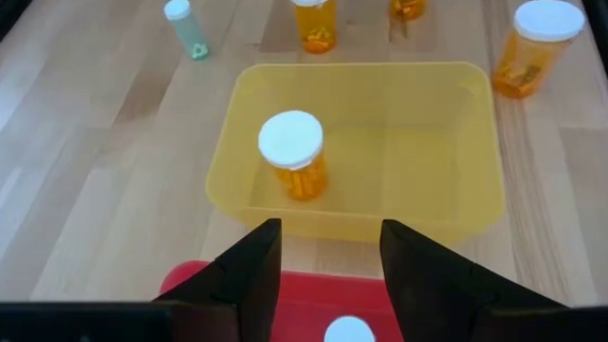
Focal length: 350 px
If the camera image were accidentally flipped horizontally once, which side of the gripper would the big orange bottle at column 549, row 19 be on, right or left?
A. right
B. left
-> B
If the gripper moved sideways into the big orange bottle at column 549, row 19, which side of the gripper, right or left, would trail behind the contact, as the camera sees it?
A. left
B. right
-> A
